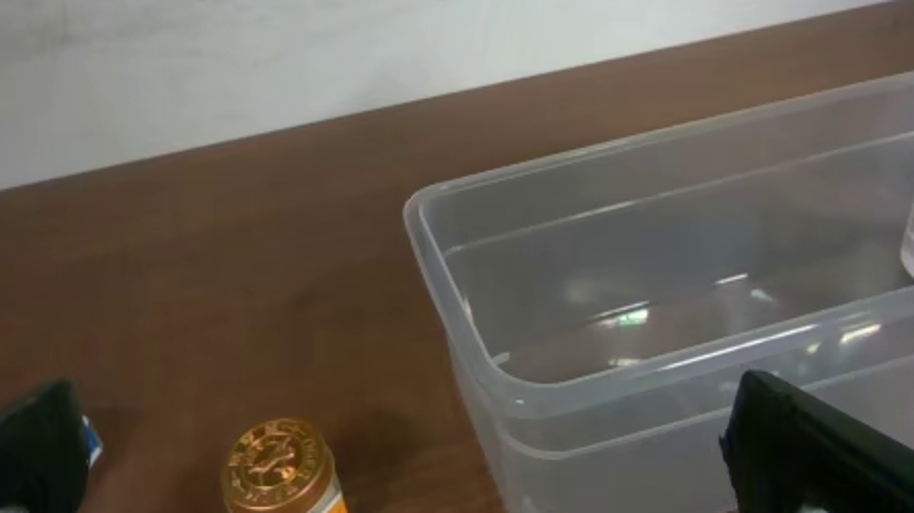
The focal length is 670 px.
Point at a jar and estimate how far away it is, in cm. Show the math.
Pixel: (284, 503)
Endpoints: (226, 504), (335, 474)
Apparent size = sqrt((335 - 226)^2 + (504 - 474)^2) = 113 px
Physical size: about 3.9 cm
Depth = focal length * physical size / apparent size = 670 * 3.9 / 113 = 23.1 cm
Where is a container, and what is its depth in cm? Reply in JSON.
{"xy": [664, 259], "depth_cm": 34.2}
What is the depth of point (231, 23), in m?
0.577
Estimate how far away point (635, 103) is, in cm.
57.3
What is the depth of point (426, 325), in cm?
36.7
